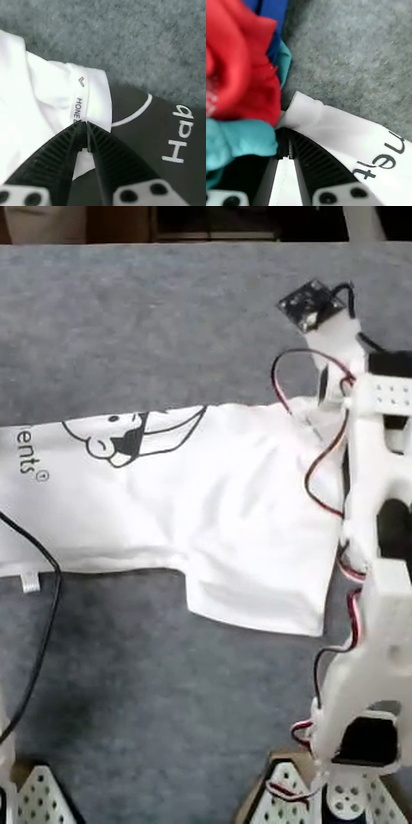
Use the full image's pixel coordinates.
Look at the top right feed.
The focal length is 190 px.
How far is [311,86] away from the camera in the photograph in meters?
0.132

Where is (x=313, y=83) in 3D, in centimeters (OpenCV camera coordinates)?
(0.3, -1.3, 13.2)

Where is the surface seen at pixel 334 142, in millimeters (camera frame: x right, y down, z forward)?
(17, 27, 138)

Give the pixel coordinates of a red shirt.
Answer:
(218, 65)

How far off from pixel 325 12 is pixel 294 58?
0.032 meters

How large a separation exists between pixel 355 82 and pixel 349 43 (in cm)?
2.6

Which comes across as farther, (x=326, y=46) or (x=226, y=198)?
(x=326, y=46)

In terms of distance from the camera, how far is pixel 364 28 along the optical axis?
0.123 metres

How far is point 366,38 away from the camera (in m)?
0.125

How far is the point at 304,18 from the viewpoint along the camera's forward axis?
117 millimetres

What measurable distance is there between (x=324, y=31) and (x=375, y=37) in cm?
3.2

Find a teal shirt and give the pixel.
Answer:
(214, 146)

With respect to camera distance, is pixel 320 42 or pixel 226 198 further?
pixel 320 42

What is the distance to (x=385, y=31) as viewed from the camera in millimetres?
124

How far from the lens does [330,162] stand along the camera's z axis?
9.7 centimetres

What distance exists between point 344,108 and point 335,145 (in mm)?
26

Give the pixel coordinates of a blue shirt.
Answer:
(267, 12)

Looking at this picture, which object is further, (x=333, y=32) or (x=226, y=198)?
(x=333, y=32)

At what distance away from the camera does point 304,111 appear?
0.132m

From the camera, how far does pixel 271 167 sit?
0.102 meters
